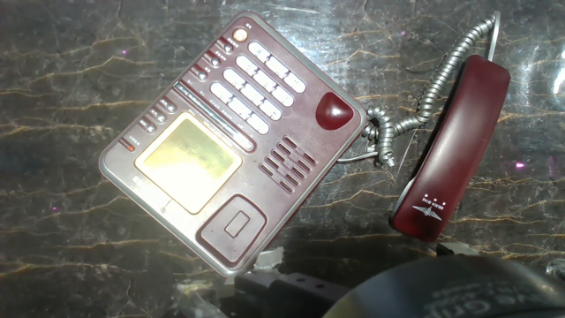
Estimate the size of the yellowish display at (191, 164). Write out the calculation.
Real span ≈ 7.3 cm
Endpoints: (159, 136), (218, 189)
Span in pixels = √((218 - 159)² + (189 - 136)²) = 79 px
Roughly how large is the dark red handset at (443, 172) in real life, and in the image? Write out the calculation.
Real span ≈ 19.0 cm
Endpoints: (412, 236), (496, 65)
Span in pixels = √((496 - 412)² + (236 - 65)²) = 191 px
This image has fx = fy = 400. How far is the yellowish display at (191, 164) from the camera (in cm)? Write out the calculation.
Depth = focal length × real span / span in pixels = 400 × 7.3 / 79 = 37.0 cm
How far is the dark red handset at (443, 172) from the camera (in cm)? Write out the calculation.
Depth = focal length × real span / span in pixels = 400 × 19.0 / 191 = 39.8 cm
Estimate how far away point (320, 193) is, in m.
0.424
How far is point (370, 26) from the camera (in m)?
0.420
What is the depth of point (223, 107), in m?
0.378
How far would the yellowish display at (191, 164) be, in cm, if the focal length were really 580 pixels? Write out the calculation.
Depth = focal length × real span / span in pixels = 580 × 7.3 / 79 = 53.6 cm
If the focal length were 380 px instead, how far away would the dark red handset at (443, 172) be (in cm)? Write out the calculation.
Depth = focal length × real span / span in pixels = 380 × 19.0 / 191 = 37.8 cm
